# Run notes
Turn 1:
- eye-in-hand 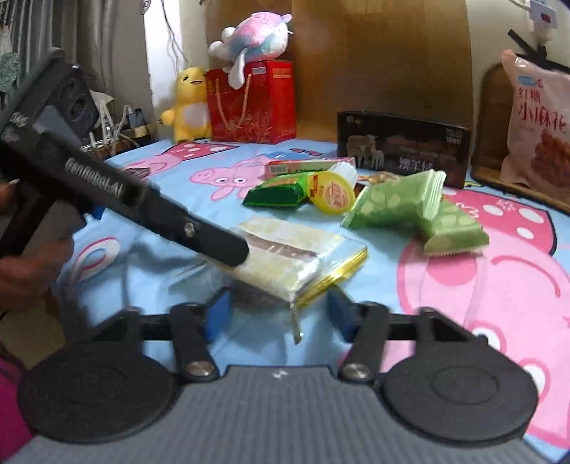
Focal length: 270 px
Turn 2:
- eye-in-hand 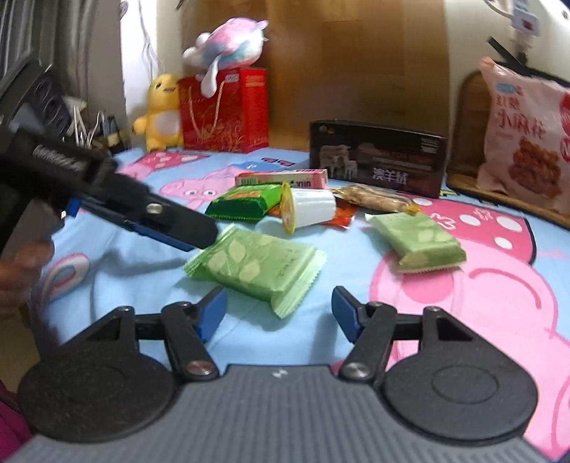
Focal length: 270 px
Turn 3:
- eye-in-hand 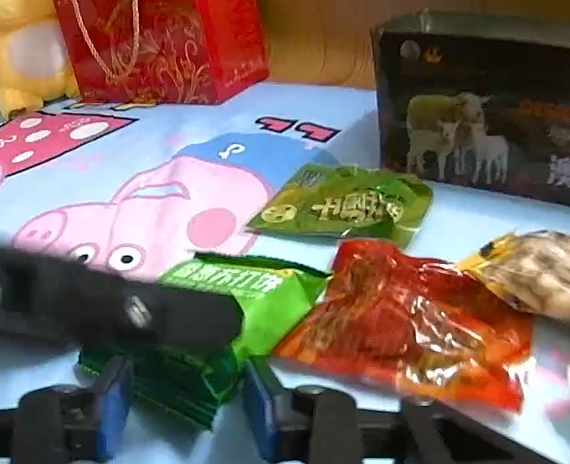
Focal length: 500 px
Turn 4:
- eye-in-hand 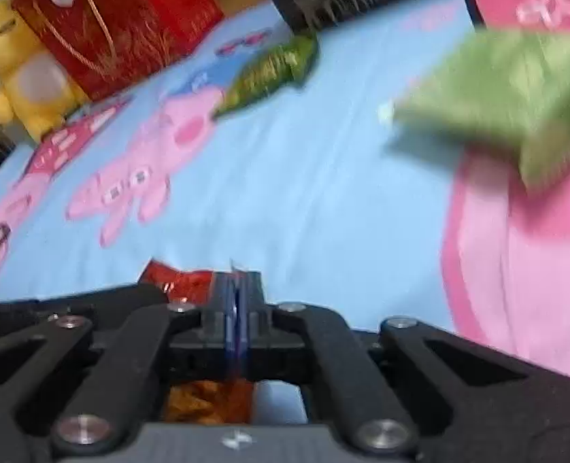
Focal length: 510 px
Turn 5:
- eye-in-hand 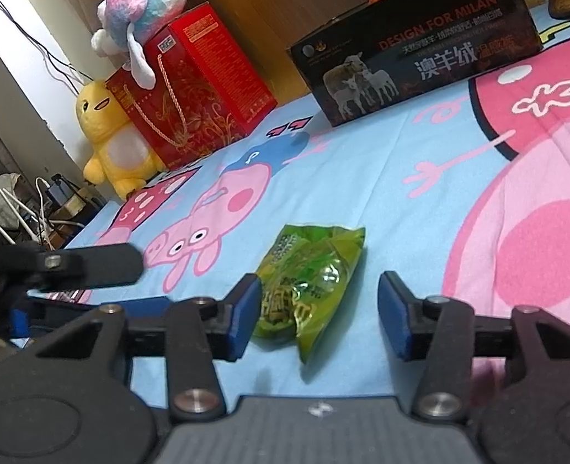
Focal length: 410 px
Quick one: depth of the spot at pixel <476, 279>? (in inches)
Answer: 5.4 inches
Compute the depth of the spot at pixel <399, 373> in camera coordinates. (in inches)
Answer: 5.2 inches
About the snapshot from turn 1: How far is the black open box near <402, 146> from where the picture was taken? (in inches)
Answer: 13.0 inches
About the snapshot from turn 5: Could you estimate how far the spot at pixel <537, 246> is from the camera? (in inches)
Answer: 5.1 inches
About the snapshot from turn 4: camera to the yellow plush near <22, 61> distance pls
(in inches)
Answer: 23.6 inches
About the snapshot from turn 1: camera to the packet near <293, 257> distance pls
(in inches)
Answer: 5.6 inches
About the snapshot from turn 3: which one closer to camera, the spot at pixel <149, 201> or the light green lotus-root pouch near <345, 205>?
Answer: The light green lotus-root pouch near <345, 205>
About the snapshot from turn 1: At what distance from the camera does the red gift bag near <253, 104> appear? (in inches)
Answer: 21.8 inches
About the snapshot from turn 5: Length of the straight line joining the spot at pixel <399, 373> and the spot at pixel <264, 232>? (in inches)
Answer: 6.4 inches
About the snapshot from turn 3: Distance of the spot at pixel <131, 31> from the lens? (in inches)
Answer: 17.9 inches
